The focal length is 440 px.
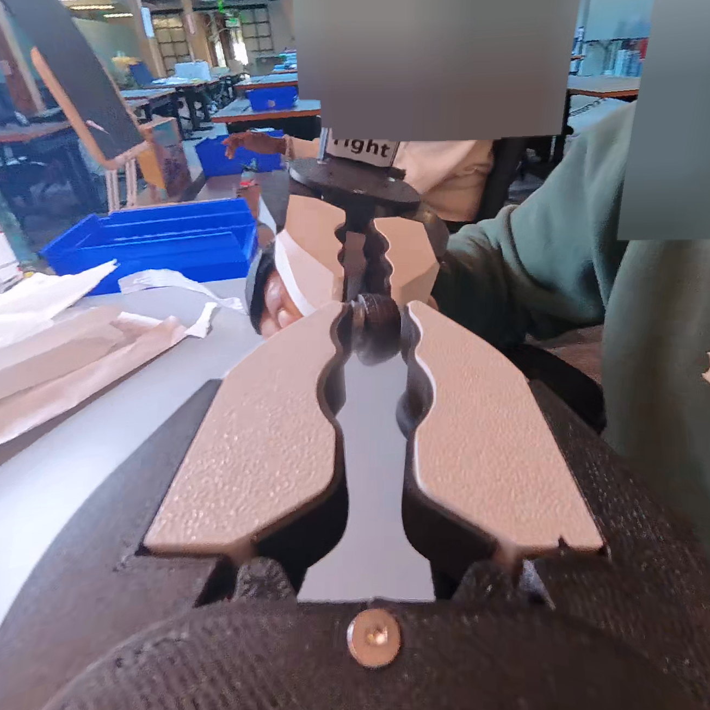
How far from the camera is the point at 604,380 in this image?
0.997ft

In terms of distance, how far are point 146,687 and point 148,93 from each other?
6.233 metres

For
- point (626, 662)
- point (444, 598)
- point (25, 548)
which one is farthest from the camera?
point (25, 548)

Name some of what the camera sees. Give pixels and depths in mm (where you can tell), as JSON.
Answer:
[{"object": "blue bin", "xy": [160, 236]}, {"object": "grey desk", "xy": [42, 516], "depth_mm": 364}]

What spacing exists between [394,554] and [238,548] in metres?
0.267

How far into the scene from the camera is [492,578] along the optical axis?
5.9 centimetres

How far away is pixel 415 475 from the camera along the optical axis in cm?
7.5

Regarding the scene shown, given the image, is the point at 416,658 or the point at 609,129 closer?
the point at 416,658

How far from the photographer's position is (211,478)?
7.5 centimetres

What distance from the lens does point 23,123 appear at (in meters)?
2.957

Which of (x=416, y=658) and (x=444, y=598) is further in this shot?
(x=444, y=598)

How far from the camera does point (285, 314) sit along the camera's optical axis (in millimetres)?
186

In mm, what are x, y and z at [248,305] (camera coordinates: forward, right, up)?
(198, -47, 23)

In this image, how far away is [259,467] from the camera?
0.251 ft

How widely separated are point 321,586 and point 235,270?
1.764ft

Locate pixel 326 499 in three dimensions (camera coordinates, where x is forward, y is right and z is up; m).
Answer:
(0.072, -0.004, -0.023)

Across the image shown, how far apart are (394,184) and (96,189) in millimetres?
4362

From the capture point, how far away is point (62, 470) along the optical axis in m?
0.401
